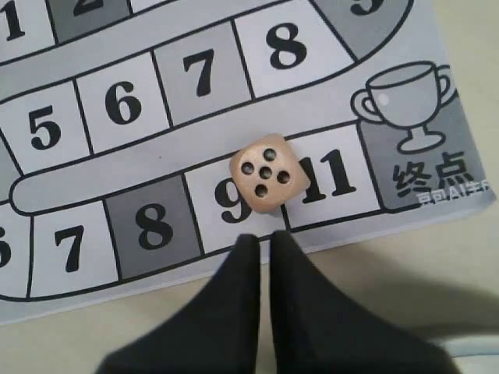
Width across the small tan die seen at x=267, y=173, please. Use centimeters. Reply in plain English. About 2.9 centimetres.
Give the depth of the small tan die seen at x=267, y=173 relative to the camera. Use centimeters. Reply in plain English. About 16.8 centimetres from the camera.
Can you estimate how far the numbered paper board seen at x=132, y=99 is from the small tan die seen at x=267, y=173? Use centimeters. Reply in plain English. They're about 9.1 centimetres apart.
